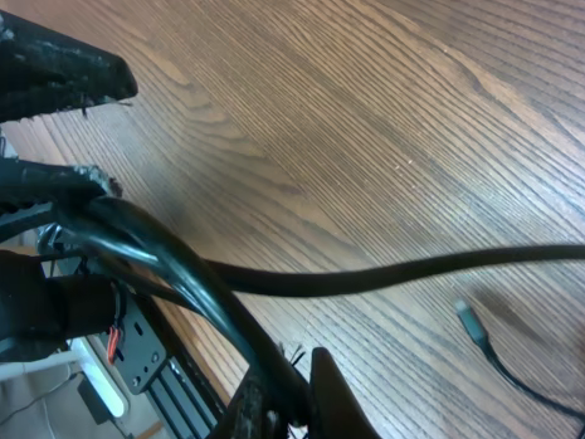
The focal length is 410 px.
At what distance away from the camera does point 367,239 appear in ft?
1.085

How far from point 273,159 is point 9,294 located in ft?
0.794

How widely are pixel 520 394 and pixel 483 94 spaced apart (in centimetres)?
21.1

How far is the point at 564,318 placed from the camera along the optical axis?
0.260 meters

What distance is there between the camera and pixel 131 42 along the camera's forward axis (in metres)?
0.494

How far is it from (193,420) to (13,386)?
2249mm

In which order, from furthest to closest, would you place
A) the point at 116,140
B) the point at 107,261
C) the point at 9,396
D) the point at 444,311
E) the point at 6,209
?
the point at 9,396
the point at 116,140
the point at 107,261
the point at 444,311
the point at 6,209

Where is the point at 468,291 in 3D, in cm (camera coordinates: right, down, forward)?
(12.8, 5.2, 29.0)

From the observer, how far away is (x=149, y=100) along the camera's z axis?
47.2 cm

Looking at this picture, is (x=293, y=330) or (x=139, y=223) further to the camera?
(x=293, y=330)

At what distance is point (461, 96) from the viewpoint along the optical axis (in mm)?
299

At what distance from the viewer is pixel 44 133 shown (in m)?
0.580

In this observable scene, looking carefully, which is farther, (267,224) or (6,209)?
(267,224)

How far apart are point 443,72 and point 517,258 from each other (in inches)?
5.84

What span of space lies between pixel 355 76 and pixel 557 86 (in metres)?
0.150

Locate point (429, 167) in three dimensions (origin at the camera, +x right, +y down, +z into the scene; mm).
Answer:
(105, -39, 308)

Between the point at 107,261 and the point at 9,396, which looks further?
the point at 9,396

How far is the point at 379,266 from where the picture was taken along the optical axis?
324 millimetres

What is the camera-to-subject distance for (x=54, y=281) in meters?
0.381

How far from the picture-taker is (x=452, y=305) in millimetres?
295

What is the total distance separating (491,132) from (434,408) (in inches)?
8.12

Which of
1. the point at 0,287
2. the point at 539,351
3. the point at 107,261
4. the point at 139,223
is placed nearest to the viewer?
the point at 139,223

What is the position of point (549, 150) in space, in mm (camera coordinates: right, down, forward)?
(174, -47, 268)
